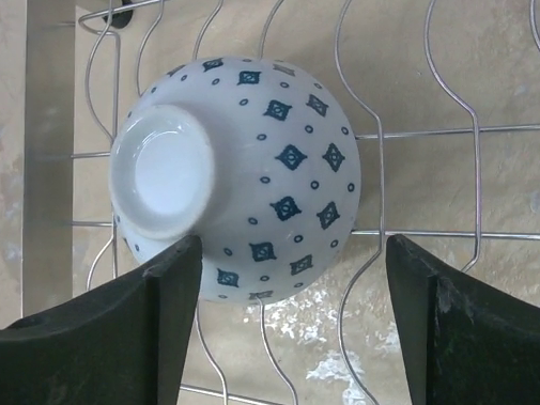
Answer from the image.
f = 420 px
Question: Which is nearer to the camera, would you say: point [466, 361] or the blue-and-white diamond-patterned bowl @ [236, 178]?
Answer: point [466, 361]

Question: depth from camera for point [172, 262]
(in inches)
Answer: 4.6

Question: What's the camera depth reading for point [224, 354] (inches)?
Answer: 10.4

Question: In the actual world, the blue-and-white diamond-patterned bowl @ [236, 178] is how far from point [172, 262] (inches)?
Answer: 1.4

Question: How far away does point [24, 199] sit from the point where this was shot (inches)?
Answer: 9.2

